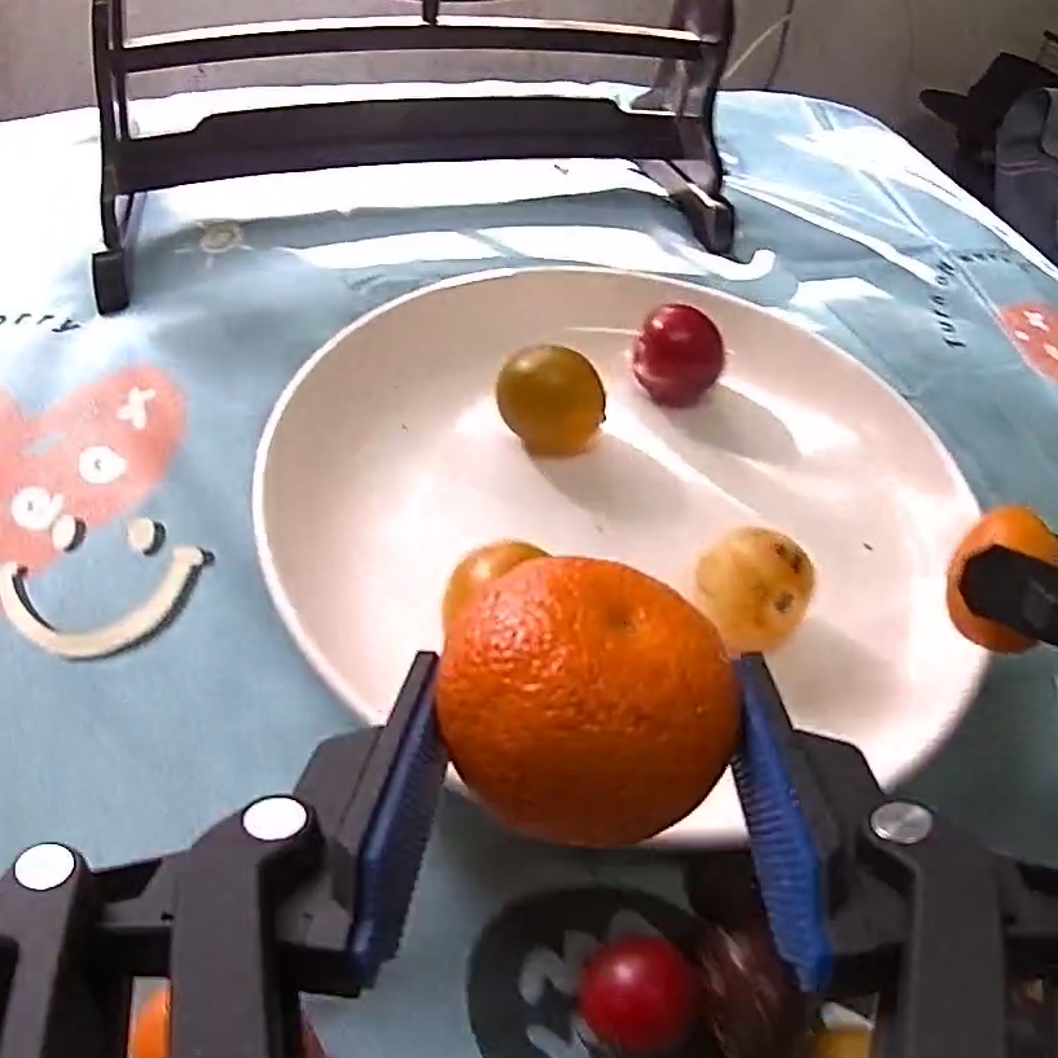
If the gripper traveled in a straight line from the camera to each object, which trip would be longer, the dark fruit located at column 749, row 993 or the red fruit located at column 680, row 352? The red fruit
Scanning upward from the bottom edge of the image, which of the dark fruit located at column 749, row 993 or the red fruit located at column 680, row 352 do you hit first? The dark fruit
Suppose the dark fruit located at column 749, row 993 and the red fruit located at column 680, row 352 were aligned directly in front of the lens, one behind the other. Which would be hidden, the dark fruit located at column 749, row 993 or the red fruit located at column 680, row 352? The red fruit
